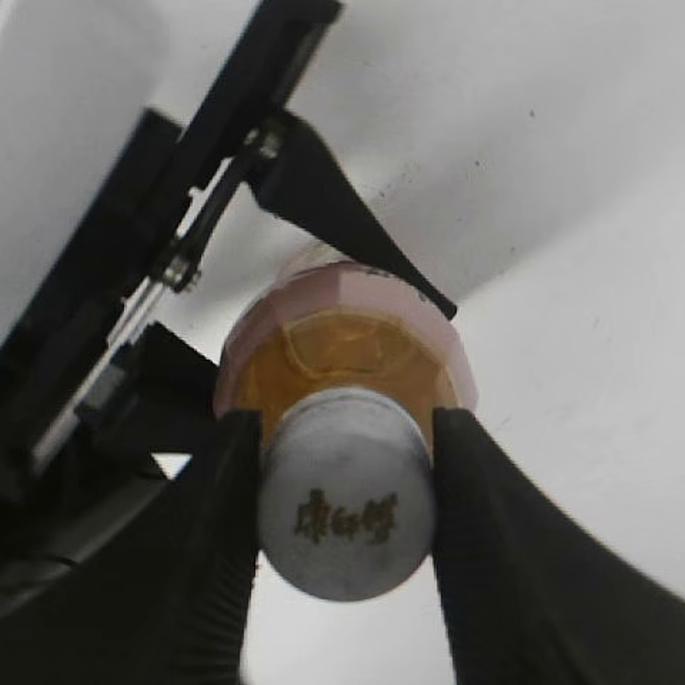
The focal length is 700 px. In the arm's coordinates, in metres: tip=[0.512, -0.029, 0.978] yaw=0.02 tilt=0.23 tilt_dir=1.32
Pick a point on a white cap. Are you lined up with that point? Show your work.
White cap: at (346, 493)
Spot straight below the gripper: (349, 463)
Offset right in the picture ≈ -0.002 m
Offset up in the picture ≈ 0.003 m
Picture right, in the arm's axes = (cos(yaw), sin(yaw)) = (cos(0.02), sin(0.02)) = (1.000, 0.020)
Picture up, in the arm's axes = (-sin(yaw), cos(yaw)) = (-0.020, 1.000)
Move = offset right × picture right + offset up × picture up = -0.002 × (1.000, 0.020) + 0.003 × (-0.020, 1.000) = (-0.002, 0.003) m
New position = tip + move = (0.512, -0.029) + (-0.002, 0.003) = (0.510, -0.026) m
Distance to move = √((-0.002)² + 0.003²) = 0.004 m
Lined up (within 0.02 m)? 0.004 < 0.02, so yes
